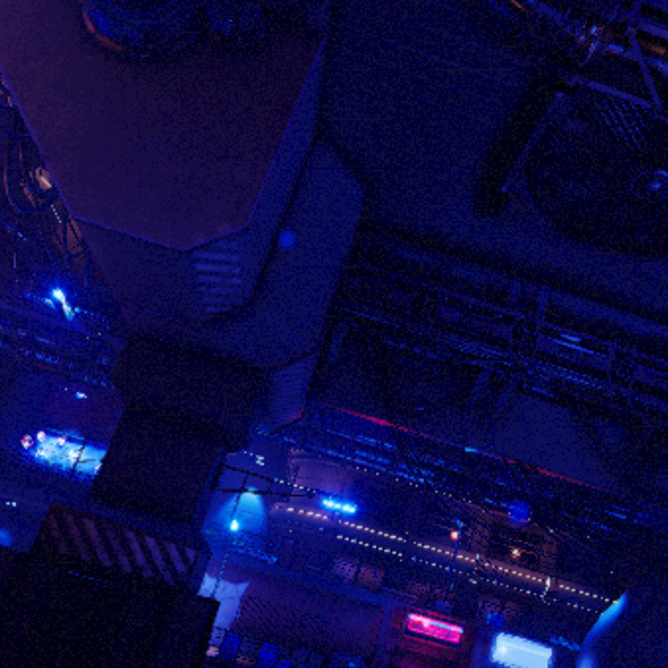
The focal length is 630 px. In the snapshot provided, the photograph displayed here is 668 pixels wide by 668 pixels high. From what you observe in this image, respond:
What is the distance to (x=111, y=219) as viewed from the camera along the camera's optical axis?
979cm

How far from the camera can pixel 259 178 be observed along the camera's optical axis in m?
10.3

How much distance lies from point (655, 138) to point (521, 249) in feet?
18.3

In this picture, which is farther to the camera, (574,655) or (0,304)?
(574,655)

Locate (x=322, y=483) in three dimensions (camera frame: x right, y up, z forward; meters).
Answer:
(-0.63, -10.28, 42.86)

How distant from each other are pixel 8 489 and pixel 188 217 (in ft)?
124

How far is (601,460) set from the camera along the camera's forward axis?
17.7 meters

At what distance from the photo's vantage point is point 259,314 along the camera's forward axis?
1288 cm

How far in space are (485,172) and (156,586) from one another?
35.7ft

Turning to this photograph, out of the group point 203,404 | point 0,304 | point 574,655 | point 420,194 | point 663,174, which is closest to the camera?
point 663,174

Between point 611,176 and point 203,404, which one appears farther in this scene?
point 203,404

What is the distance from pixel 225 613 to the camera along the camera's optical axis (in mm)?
33642

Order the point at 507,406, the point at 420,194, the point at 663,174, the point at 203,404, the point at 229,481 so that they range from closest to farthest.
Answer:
the point at 663,174, the point at 203,404, the point at 420,194, the point at 507,406, the point at 229,481

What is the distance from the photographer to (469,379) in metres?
17.3

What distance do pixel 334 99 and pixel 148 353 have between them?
6626 mm

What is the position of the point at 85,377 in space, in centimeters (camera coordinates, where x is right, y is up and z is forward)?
(-1241, -227, 3314)

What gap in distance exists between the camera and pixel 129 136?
10.4 m

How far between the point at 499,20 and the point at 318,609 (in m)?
31.3

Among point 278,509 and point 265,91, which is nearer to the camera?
point 265,91

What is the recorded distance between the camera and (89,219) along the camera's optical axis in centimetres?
975

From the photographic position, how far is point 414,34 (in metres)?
11.4

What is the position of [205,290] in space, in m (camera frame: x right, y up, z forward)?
(-2.18, 0.74, 11.30)

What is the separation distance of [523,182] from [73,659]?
1182 centimetres
